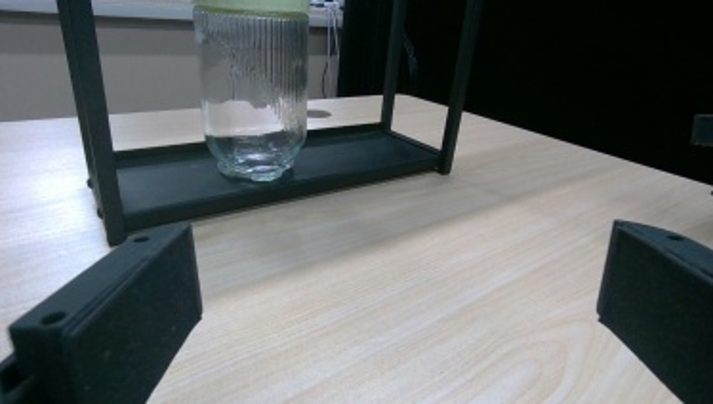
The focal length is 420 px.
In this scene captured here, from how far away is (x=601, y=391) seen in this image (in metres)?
0.180

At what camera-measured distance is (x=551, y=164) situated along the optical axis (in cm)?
46.7

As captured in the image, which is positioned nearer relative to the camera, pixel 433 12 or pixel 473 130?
pixel 473 130

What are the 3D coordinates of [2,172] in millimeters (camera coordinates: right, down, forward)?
(-291, -24, 344)

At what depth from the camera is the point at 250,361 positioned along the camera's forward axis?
18.3 cm

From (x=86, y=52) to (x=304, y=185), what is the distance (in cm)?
16.4

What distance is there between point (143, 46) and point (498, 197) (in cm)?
155.4

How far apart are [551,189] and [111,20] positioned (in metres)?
1.576

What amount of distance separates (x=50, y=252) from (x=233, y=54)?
0.164 meters

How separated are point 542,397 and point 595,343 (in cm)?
5.4

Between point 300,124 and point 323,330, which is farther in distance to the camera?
point 300,124

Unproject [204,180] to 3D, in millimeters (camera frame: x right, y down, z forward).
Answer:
(-116, -17, 321)

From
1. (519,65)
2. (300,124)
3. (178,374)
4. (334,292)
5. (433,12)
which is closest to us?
(178,374)

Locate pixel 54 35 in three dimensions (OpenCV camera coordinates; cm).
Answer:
(-98.2, -54.3, 135.7)

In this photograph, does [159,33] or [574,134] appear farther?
[159,33]

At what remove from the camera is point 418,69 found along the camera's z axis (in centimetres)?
142.8

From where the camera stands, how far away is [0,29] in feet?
4.207

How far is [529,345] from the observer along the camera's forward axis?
20.3cm

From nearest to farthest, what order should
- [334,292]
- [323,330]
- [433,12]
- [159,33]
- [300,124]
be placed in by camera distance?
1. [323,330]
2. [334,292]
3. [300,124]
4. [433,12]
5. [159,33]

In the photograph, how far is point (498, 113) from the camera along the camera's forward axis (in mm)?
1096

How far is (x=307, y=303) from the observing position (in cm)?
22.1

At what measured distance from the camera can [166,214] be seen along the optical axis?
273mm

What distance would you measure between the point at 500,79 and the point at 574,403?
1.020 metres
